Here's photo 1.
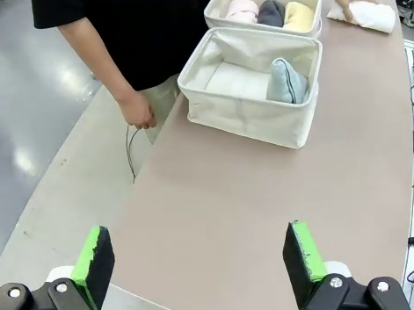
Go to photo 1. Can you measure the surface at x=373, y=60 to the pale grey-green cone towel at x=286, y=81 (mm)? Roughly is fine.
414 mm

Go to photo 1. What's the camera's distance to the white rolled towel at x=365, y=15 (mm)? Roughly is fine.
816 mm

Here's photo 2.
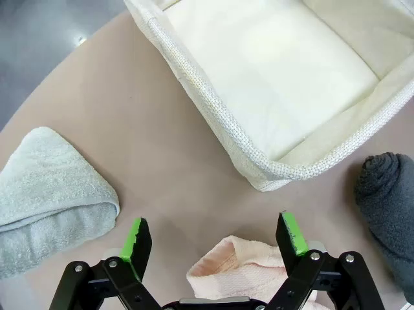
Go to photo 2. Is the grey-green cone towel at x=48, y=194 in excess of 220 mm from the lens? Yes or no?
no

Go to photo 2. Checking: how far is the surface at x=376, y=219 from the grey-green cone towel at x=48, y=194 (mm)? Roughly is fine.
284 mm

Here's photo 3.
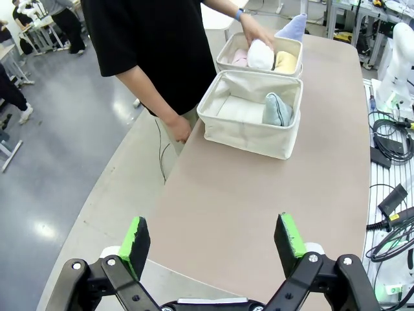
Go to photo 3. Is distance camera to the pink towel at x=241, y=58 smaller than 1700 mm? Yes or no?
yes

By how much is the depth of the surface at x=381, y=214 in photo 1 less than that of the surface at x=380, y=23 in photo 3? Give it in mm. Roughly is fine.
1088 mm

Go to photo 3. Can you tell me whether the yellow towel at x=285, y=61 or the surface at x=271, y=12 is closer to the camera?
the yellow towel at x=285, y=61

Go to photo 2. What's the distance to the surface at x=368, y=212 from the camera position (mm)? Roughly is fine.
174 mm

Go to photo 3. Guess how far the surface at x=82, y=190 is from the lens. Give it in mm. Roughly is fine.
1785 mm

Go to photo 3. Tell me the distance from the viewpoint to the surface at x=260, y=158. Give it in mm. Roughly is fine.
683 mm

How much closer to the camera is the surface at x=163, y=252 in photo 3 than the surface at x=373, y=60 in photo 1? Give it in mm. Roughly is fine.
210 mm

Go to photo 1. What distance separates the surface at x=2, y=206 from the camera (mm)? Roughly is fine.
1687 mm

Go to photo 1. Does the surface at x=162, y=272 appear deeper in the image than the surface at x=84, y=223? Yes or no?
no

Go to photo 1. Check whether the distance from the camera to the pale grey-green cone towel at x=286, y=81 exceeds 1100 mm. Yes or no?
no

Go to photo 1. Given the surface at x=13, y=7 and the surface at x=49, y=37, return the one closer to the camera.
the surface at x=49, y=37

